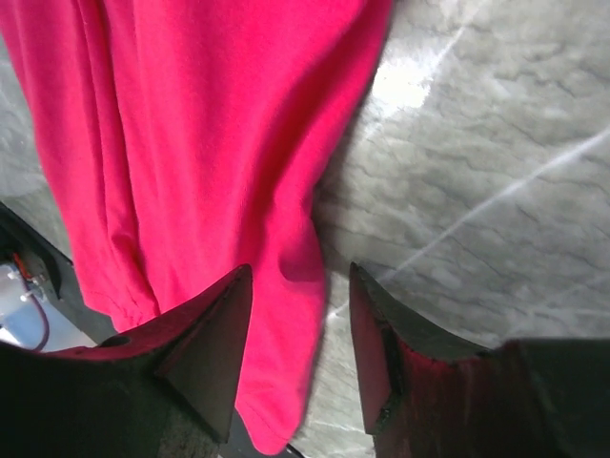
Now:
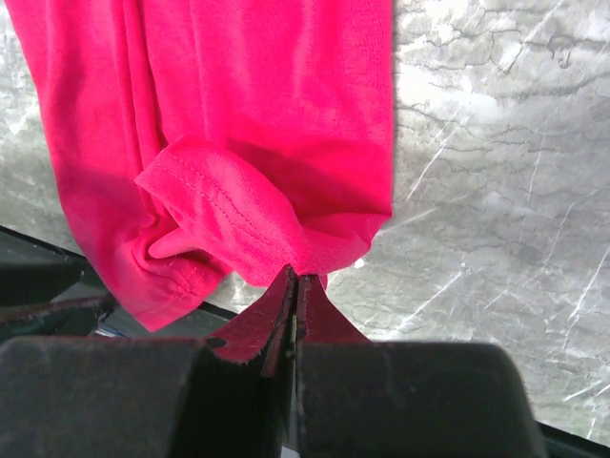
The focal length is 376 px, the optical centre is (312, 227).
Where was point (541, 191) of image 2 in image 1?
out of view
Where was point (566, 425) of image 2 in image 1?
out of view
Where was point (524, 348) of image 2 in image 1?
out of view
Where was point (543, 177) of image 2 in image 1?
out of view
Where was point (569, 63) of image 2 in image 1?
out of view
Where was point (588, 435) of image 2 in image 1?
out of view
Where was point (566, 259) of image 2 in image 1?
out of view
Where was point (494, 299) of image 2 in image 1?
out of view
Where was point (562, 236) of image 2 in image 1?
out of view
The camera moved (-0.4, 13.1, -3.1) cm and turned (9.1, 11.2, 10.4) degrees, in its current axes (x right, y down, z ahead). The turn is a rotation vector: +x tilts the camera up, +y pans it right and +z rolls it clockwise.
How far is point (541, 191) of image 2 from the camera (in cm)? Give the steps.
In image 1: out of view, so can't triangulate
Estimated depth ~ 17.4 cm
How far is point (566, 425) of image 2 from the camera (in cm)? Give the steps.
In image 1: out of view, so can't triangulate
Estimated depth ~ 22.4 cm
